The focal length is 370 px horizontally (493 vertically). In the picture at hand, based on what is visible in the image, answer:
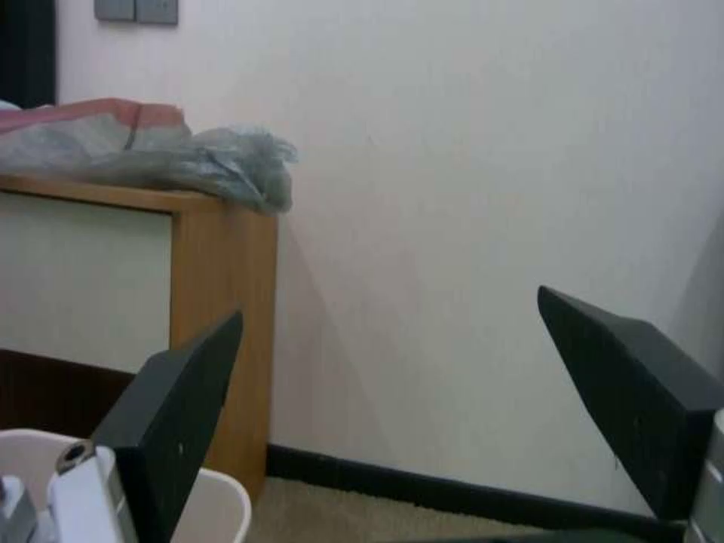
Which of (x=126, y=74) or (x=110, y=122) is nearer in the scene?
(x=110, y=122)

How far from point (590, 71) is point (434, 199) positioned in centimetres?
31.5

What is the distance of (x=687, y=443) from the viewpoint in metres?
0.071

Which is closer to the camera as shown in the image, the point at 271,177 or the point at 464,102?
the point at 271,177

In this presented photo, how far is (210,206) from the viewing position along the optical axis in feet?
1.549

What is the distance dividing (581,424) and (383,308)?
0.417 m

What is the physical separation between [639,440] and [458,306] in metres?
0.641

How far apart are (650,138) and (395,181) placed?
0.449 m

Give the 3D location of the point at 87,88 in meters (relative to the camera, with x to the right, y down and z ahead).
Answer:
(-0.575, -0.291, 0.758)

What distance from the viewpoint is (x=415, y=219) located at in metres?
0.704

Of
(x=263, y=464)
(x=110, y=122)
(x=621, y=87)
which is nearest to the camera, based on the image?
(x=110, y=122)

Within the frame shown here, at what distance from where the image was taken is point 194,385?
9.6 cm

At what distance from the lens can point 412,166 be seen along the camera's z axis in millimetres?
695

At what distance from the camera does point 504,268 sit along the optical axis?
69.2 centimetres

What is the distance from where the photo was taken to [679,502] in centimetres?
7.6

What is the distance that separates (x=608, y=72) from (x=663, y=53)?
0.284ft

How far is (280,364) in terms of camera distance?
77.2cm

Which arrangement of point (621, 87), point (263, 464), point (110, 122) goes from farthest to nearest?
1. point (263, 464)
2. point (621, 87)
3. point (110, 122)

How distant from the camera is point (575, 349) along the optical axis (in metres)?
0.104

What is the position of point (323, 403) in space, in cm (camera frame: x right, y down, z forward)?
(-8.2, 20.3, 76.9)

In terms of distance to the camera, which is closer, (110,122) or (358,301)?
(110,122)

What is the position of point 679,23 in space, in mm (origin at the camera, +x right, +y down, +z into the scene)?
(534, -317, 612)

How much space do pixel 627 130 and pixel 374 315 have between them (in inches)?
20.41
